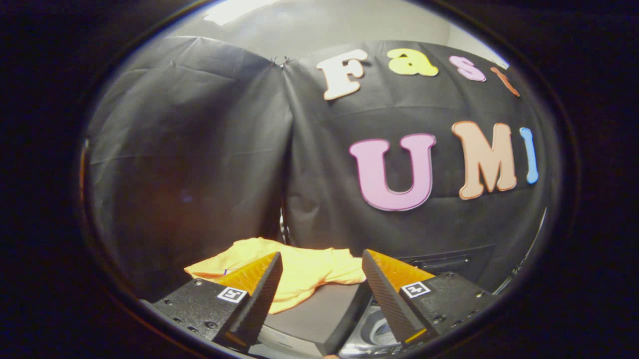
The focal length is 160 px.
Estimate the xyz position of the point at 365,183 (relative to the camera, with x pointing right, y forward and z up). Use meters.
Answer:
(0.152, 0.573, 0.012)

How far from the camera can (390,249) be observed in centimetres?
55.1

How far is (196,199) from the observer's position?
0.421m

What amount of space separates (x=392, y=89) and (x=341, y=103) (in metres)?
0.220

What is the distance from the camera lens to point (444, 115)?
408 millimetres

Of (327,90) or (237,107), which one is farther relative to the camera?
(327,90)

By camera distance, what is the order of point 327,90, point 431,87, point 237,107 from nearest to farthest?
point 431,87, point 237,107, point 327,90

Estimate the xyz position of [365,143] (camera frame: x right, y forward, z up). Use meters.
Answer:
(0.151, 0.553, 0.173)

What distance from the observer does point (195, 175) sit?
421 millimetres

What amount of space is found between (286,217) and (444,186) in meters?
0.688

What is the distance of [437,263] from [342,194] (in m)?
0.520

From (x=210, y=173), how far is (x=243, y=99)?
39.4 centimetres

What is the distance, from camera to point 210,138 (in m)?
0.462

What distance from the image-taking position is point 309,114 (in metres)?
0.658

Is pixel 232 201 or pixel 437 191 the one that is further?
pixel 232 201

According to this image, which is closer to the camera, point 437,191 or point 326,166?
point 437,191

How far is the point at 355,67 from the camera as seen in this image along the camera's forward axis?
0.533m

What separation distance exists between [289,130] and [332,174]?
1.023 feet

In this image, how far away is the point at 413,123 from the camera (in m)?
0.466

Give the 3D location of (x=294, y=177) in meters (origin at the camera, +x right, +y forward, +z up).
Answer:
(-0.127, 0.721, 0.045)

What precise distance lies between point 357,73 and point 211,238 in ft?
3.093

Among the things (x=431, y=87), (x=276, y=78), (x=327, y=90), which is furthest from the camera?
(x=276, y=78)

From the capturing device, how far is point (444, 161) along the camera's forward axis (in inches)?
17.22
